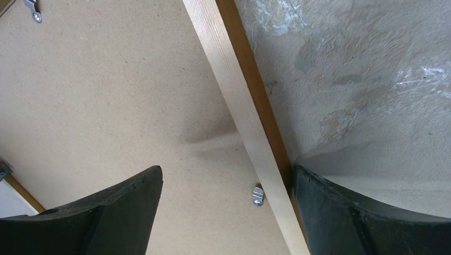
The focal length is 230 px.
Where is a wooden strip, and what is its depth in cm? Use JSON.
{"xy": [213, 14], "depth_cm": 10.7}
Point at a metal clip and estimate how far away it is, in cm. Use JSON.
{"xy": [257, 198], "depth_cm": 16.8}
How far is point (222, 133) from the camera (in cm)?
15.4
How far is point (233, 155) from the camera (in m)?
0.160
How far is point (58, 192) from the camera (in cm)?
31.6
